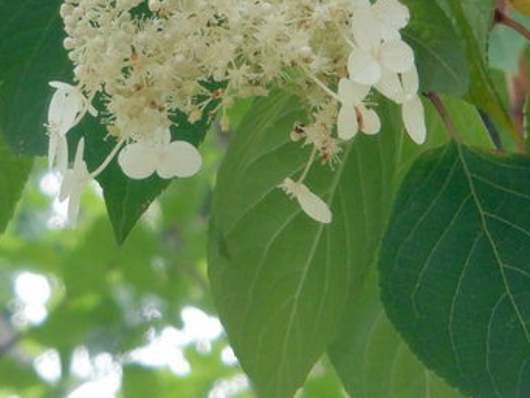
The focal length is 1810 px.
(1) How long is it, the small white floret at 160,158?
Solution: I make the small white floret at 160,158 about 2.4cm.
